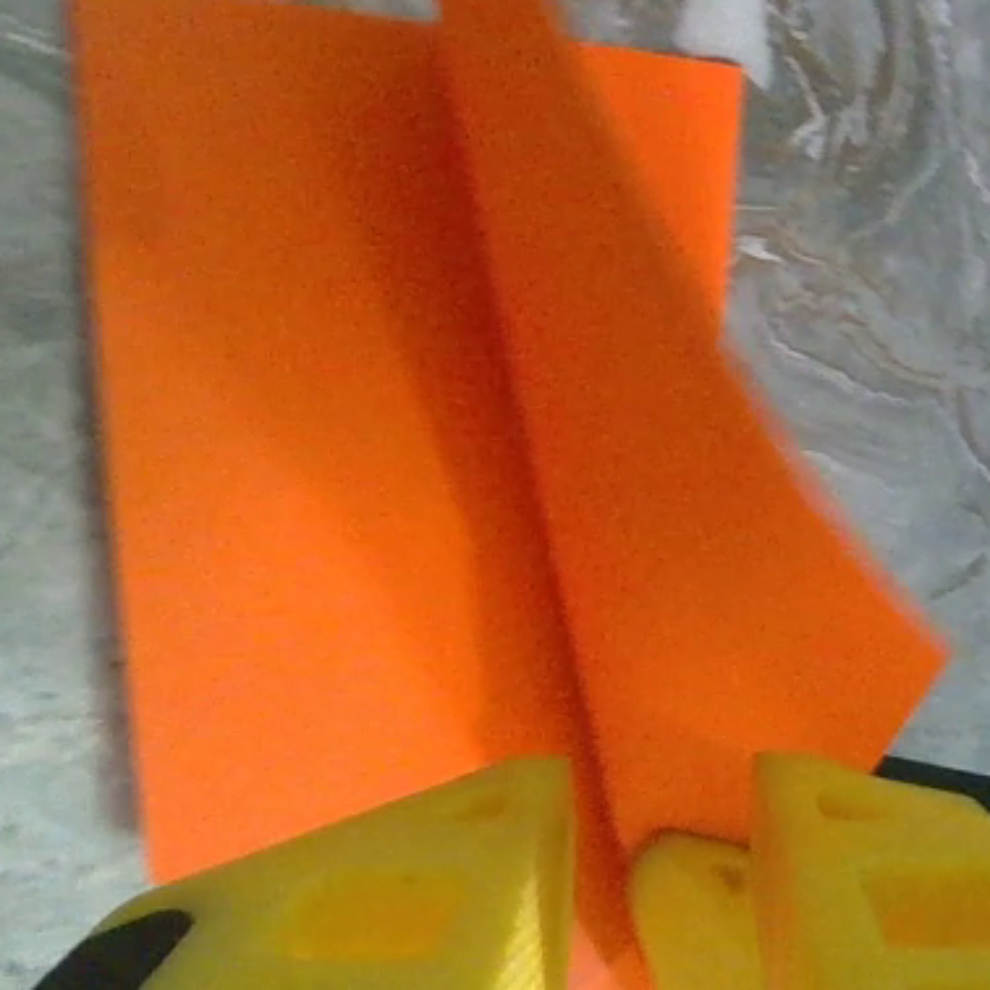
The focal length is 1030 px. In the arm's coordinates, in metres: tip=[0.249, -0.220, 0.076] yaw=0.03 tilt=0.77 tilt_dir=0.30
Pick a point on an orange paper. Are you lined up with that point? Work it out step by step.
Orange paper: pixel (318, 399)
Where the gripper would land, going straight down: (347, 603)
Gap right in the picture ~ -0.002 m
Gap up in the picture ~ 0.028 m
Picture right, in the arm's axes = (cos(yaw), sin(yaw)) = (cos(0.03), sin(0.03)) = (1.000, 0.030)
Picture up, in the arm's axes = (-sin(yaw), cos(yaw)) = (-0.030, 1.000)
Move = gap right * picture right + gap up * picture up = -0.002 * (1.000, 0.030) + 0.028 * (-0.030, 1.000) = (-0.003, 0.028) m
Goal = tip + move = (0.249, -0.220) + (-0.003, 0.028) = (0.246, -0.192) m
Length of the move = sqrt((-0.003)**2 + 0.028**2) = 0.028 m
Lined up (within 0.02 m)? 0.028 >= 0.02, so no
